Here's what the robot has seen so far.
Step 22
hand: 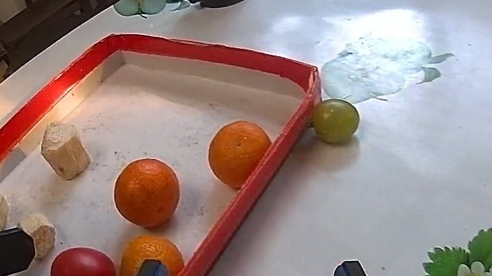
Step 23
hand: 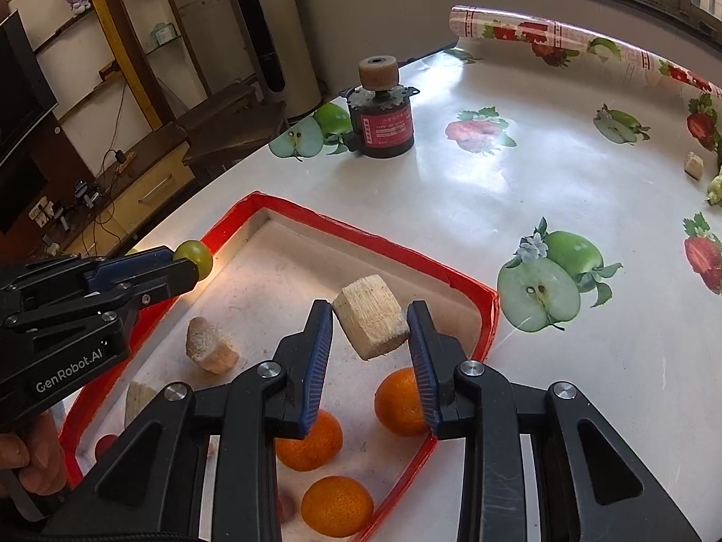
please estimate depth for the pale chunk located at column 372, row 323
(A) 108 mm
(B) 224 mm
A
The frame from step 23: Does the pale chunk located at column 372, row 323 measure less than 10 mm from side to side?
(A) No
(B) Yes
A
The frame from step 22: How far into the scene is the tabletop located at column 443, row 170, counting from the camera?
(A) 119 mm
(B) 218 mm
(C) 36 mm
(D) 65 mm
B
